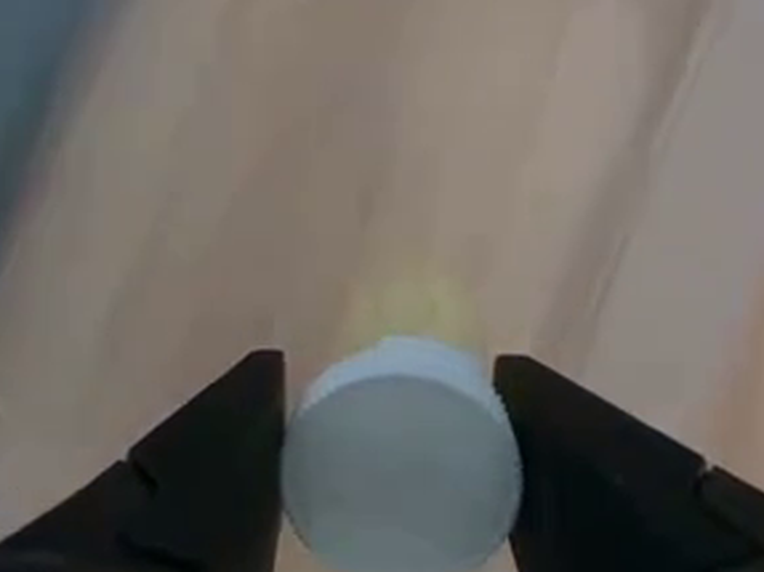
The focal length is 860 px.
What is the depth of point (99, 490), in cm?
6.9
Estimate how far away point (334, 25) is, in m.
0.180
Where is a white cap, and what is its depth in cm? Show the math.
Location: (403, 480)
Endpoints: (283, 466), (517, 466)
Apparent size = 517 − 283 = 234 px
True size ≈ 2.4 cm
Distance = focal length × true size / apparent size = 860 × 2.4 / 234 = 8.8 cm
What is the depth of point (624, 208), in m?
0.171
